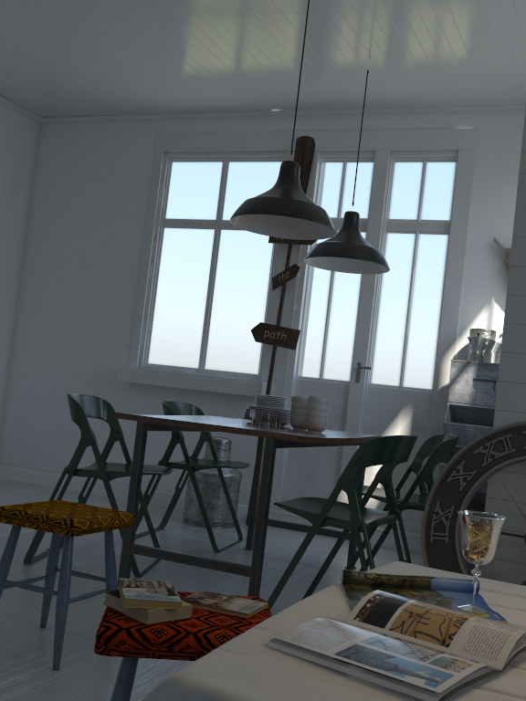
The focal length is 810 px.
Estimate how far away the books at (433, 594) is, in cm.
165.9
